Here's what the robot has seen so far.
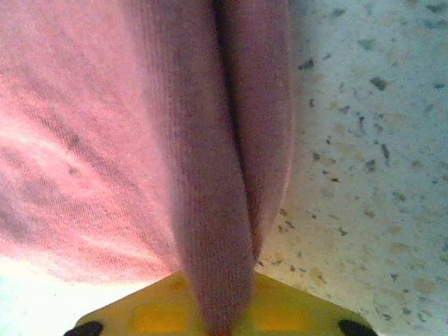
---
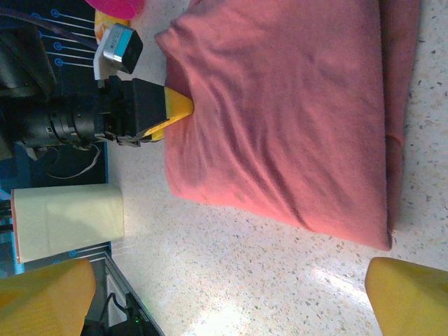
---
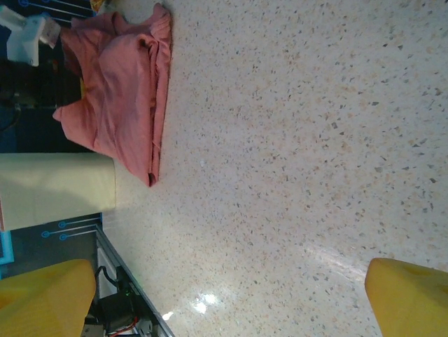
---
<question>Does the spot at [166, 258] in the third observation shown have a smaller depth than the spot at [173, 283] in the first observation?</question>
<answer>nope</answer>
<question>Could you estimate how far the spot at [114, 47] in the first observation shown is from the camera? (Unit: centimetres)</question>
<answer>about 8.1 cm</answer>
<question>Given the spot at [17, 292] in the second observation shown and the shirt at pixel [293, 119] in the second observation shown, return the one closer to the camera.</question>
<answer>the spot at [17, 292] in the second observation shown</answer>
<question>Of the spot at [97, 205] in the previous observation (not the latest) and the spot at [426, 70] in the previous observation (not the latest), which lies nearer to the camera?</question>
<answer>the spot at [426, 70] in the previous observation (not the latest)</answer>
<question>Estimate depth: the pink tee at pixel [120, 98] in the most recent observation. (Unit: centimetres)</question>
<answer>about 42.9 cm</answer>
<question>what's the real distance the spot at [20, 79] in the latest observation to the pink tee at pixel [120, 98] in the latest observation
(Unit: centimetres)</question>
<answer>about 12.7 cm</answer>
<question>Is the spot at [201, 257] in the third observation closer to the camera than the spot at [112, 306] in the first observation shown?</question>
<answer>nope</answer>
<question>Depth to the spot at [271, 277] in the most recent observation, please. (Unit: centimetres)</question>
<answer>about 24.1 cm</answer>
